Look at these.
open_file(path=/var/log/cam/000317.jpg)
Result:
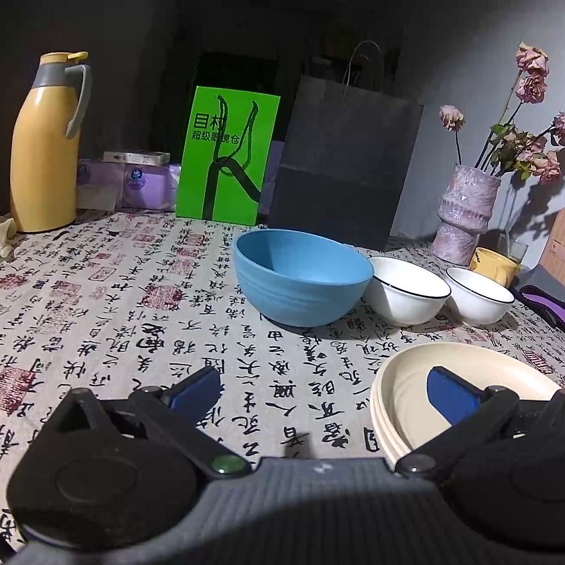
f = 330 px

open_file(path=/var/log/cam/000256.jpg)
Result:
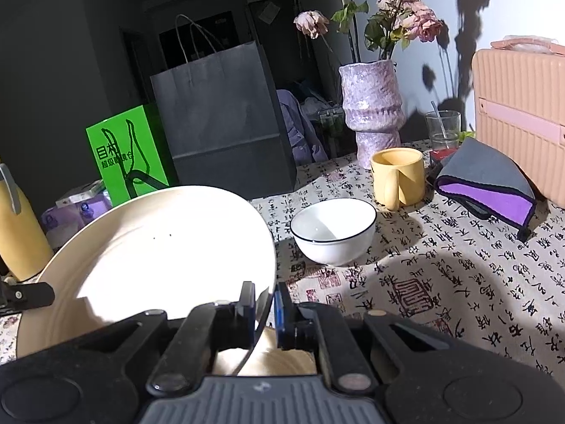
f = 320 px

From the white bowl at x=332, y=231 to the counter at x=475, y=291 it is 9in.
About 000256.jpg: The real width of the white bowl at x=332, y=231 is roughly 4in.
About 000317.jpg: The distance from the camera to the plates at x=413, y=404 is 10in.
